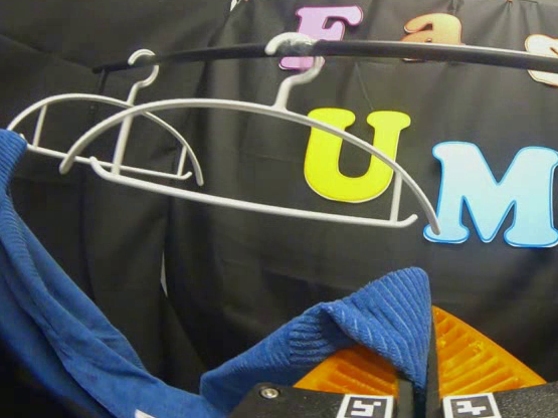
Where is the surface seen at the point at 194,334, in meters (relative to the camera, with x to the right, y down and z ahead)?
(-0.344, 0.487, 1.034)

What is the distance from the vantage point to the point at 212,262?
0.991 m

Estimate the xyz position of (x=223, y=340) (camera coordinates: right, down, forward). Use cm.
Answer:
(-22.7, 47.9, 98.1)

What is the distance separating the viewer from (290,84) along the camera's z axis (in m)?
0.274

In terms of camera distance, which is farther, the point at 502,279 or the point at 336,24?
the point at 336,24

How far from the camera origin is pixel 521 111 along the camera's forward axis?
25.16 inches

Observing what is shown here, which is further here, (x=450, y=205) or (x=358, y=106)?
(x=358, y=106)

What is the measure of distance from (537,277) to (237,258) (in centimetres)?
81.3

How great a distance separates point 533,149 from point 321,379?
33.24 inches

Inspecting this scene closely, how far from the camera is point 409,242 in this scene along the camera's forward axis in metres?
0.732

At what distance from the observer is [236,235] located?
958 mm

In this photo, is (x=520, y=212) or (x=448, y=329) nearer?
(x=448, y=329)

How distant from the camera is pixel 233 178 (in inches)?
39.70

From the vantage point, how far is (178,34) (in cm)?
99.8

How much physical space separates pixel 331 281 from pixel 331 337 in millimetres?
718

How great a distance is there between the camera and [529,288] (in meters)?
0.585

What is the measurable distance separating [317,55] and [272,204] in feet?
2.256

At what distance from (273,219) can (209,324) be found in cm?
47.5

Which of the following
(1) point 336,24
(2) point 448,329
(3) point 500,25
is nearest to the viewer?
(2) point 448,329

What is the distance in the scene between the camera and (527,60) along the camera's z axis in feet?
0.567

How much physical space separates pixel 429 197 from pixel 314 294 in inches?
16.68

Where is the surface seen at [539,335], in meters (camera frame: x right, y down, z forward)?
(0.594, 0.410, 0.565)

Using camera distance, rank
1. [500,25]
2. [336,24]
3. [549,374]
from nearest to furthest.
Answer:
1. [549,374]
2. [500,25]
3. [336,24]
